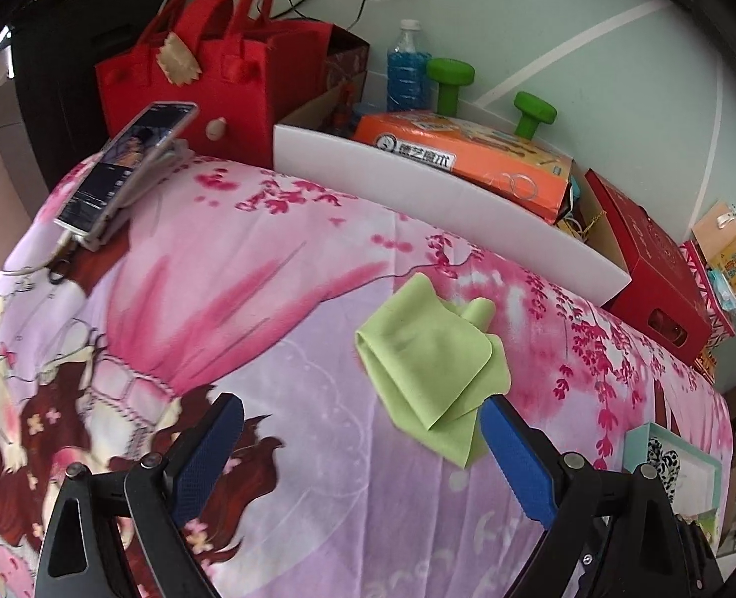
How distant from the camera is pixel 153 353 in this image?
0.14 metres

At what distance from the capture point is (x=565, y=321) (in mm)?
228

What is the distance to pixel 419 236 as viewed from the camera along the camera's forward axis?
0.797 feet

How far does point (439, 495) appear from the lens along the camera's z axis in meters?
0.14

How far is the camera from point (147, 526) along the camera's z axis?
0.04 m

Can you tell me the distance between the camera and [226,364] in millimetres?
153

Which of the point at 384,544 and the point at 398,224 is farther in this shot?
the point at 398,224

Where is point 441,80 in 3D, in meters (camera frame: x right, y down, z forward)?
(0.108, -0.316, 0.349)

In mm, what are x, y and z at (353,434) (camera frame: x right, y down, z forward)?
(-7, 70, 148)

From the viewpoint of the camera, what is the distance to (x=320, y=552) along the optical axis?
10.9cm

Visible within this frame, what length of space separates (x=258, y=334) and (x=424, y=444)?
0.363 feet

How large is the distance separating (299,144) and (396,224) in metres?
0.12

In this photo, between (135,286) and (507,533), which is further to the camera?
(135,286)

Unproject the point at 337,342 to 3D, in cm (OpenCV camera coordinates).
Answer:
(-1.8, 2.5, 17.5)

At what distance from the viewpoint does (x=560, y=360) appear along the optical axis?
0.668 feet

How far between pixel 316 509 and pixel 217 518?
0.05 m

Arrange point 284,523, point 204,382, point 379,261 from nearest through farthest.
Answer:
point 284,523, point 204,382, point 379,261

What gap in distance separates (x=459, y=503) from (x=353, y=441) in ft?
0.23

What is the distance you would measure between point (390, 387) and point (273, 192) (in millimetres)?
184

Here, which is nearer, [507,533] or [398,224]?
[507,533]

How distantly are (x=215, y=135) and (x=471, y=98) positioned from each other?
16.02 inches

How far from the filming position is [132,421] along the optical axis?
12.0 cm

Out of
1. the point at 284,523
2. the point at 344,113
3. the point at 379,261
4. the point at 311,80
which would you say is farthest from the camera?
the point at 344,113
